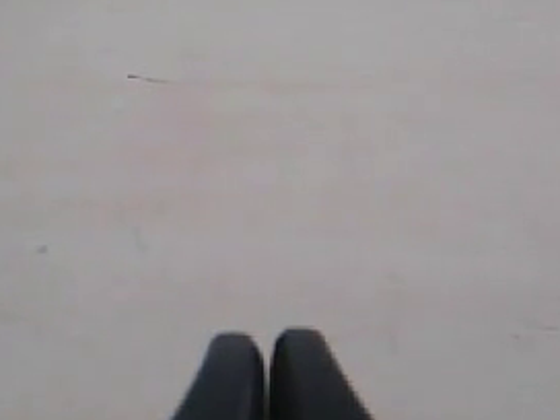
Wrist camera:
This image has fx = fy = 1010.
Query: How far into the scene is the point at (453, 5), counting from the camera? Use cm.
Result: Depth: 50.8 cm.
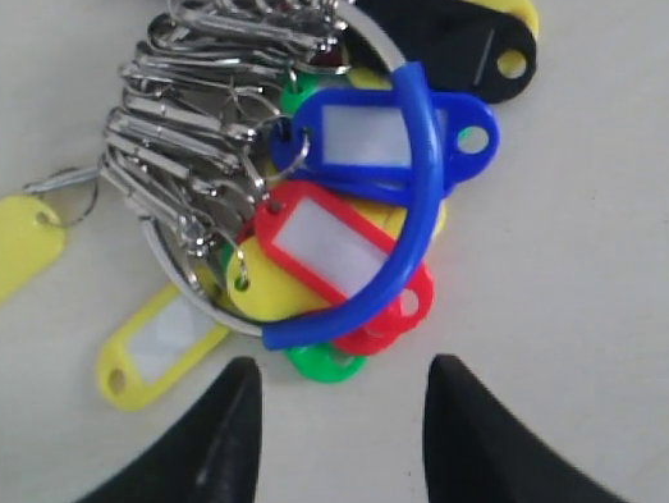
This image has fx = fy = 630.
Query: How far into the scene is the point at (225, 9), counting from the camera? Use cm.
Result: Depth: 14.6 cm.
